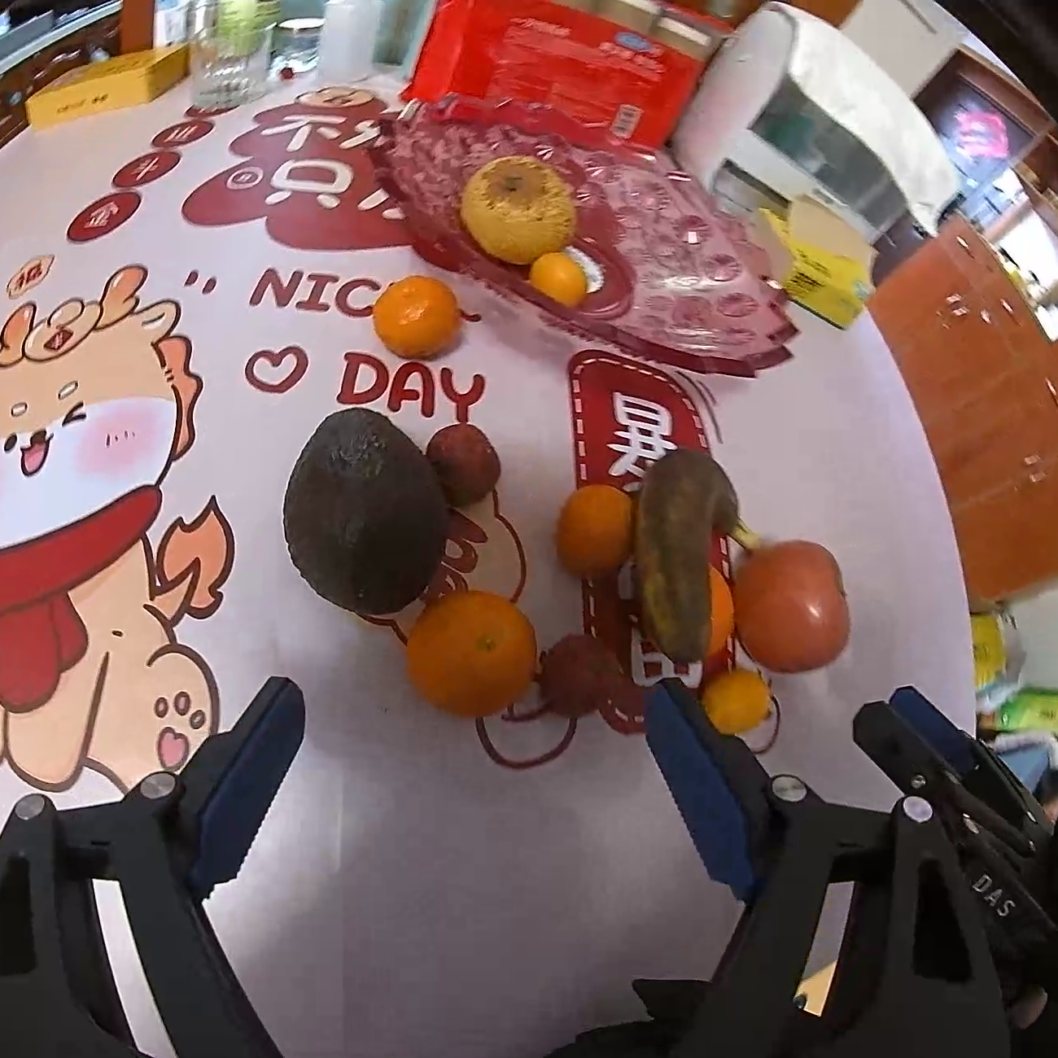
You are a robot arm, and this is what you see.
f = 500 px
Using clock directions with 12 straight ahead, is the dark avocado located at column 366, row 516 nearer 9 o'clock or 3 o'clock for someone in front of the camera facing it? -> 3 o'clock
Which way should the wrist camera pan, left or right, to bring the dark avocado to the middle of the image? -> left
